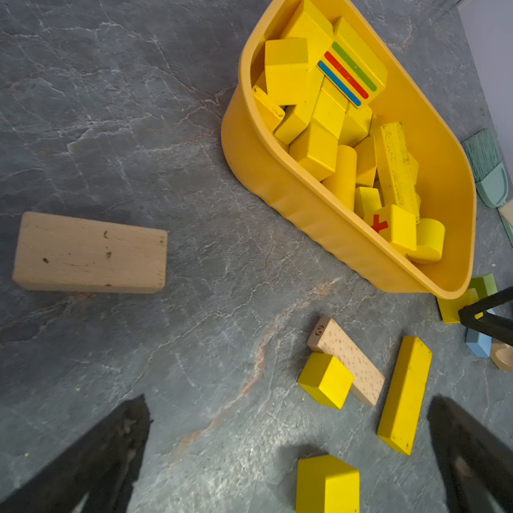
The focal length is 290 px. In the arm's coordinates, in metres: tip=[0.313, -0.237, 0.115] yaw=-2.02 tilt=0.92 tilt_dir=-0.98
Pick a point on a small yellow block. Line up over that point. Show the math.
Small yellow block: at (409, 381)
Spot straight below the gripper: (190, 383)
Offset right in the image ≈ 0.191 m
Offset up in the image ≈ -0.010 m
Image right, in the arm's axes = (cos(yaw), sin(yaw)) = (cos(-2.02), sin(-2.02)) = (-0.434, -0.901)
Image up, in the arm's axes = (-sin(yaw), cos(yaw)) = (0.901, -0.434)
Move = offset right × image right + offset up × image up = 0.191 × (-0.434, -0.901) + (-0.010) × (0.901, -0.434) = (-0.092, -0.168) m
Goal = tip + move = (0.313, -0.237) + (-0.092, -0.168) = (0.221, -0.405) m
Length of the move = √((-0.092)² + (-0.168)²) = 0.192 m
Lined up to begin with (within 0.02 m)? 0.192 ≥ 0.02, so no
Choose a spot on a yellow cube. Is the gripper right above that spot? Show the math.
Yellow cube: at (326, 378)
Spot straight below the gripper: (190, 383)
Offset right in the image ≈ 0.085 m
Offset up in the image ≈ 0.000 m
Image right, in the arm's axes = (cos(yaw), sin(yaw)) = (cos(-2.02), sin(-2.02)) = (-0.434, -0.901)
Image up, in the arm's axes = (-sin(yaw), cos(yaw)) = (0.901, -0.434)
Move = offset right × image right + offset up × image up = 0.085 × (-0.434, -0.901) + 0.000 × (0.901, -0.434) = (-0.037, -0.077) m
Goal = tip + move = (0.313, -0.237) + (-0.037, -0.077) = (0.276, -0.314) m
Length of the move = √((-0.037)² + (-0.077)²) = 0.085 m
Lined up (within 0.02 m)? 0.085 ≥ 0.02, so no
